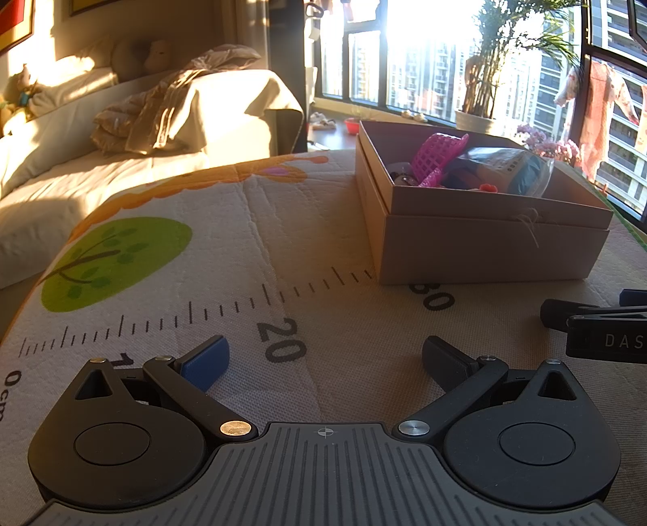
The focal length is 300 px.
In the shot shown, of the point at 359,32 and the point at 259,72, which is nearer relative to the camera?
the point at 259,72

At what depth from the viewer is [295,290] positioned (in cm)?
19.3

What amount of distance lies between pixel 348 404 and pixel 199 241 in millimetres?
179

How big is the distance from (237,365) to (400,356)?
0.086m

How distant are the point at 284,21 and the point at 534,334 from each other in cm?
152.1

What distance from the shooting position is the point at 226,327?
0.167 meters

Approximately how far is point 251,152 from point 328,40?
3456 mm

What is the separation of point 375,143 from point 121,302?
0.969ft

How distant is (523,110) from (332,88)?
2649mm

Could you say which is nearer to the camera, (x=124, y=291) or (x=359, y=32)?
(x=124, y=291)

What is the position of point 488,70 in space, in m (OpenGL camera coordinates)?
(1.067, 1.262, -1.430)

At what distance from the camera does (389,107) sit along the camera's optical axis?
9.359ft

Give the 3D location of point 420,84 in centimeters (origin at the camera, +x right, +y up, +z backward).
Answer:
(95.6, 178.7, -248.4)

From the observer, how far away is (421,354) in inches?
5.58

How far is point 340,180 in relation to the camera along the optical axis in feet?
1.083

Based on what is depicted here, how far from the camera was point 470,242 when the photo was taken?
0.568 ft

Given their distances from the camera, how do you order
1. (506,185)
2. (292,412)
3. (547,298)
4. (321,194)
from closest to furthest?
(292,412)
(547,298)
(506,185)
(321,194)

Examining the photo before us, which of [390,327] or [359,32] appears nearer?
[390,327]

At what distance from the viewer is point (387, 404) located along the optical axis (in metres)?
0.129

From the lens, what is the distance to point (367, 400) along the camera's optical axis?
0.132 metres

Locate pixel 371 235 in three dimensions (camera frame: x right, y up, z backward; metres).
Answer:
(0.035, 0.022, -0.217)

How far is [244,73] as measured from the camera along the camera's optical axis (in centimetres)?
72.0

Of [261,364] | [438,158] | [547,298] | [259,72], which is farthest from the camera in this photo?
[259,72]
